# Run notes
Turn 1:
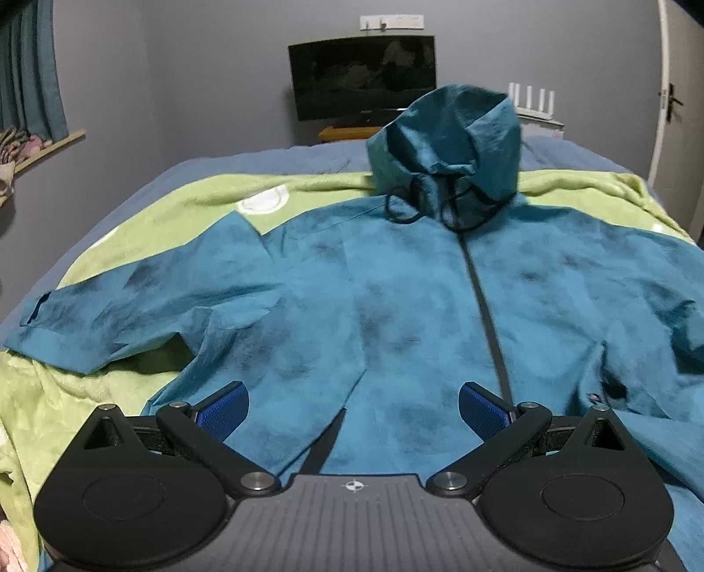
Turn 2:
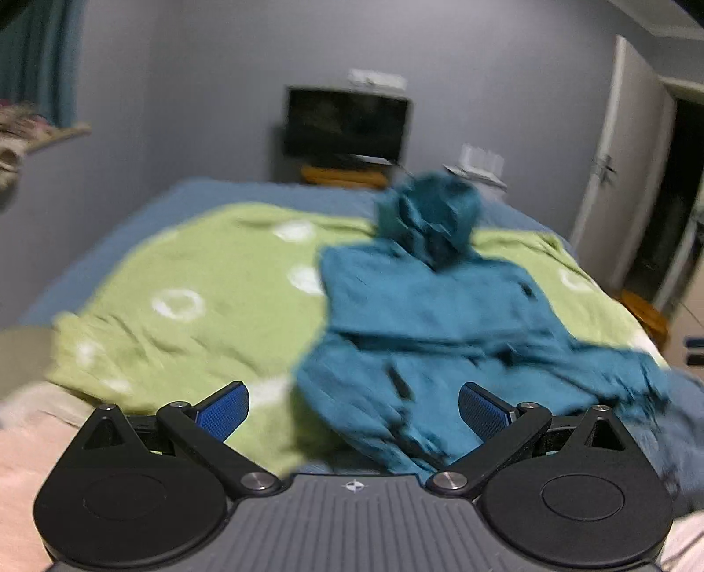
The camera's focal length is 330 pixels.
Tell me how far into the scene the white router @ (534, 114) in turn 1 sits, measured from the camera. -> In camera coordinates, the white router @ (534, 114) in turn 1 has a depth of 56.6 inches.
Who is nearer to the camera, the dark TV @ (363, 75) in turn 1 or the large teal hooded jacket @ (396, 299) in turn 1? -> When the dark TV @ (363, 75) in turn 1 and the large teal hooded jacket @ (396, 299) in turn 1 are compared by distance to the camera, the closer is the large teal hooded jacket.
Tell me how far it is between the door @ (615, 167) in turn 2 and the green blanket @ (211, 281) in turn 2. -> The real-world distance between the door @ (615, 167) in turn 2 and the green blanket @ (211, 281) in turn 2 is approximately 105.0 inches.
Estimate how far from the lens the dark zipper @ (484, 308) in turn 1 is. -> The dark zipper @ (484, 308) in turn 1 sits 13.9 inches from the camera.
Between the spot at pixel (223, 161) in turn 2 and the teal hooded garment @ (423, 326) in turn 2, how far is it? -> The segment joining the teal hooded garment @ (423, 326) in turn 2 and the spot at pixel (223, 161) in turn 2 has a length of 81.8 inches.
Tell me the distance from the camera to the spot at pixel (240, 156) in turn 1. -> The camera is separated from the spot at pixel (240, 156) in turn 1 by 37.9 inches.
